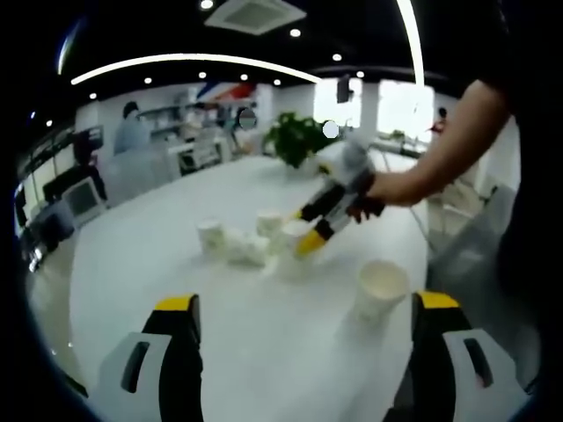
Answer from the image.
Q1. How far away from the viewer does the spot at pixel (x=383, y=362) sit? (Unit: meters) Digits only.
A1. 0.183

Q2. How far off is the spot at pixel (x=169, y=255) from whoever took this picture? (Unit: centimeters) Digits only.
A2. 36.4

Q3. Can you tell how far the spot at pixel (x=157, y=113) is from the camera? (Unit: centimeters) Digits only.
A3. 304.1

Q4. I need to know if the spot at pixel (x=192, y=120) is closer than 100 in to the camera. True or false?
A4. false

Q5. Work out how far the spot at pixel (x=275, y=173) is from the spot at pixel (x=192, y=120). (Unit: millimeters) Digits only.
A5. 4422

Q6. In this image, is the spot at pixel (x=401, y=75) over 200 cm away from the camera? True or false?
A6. true

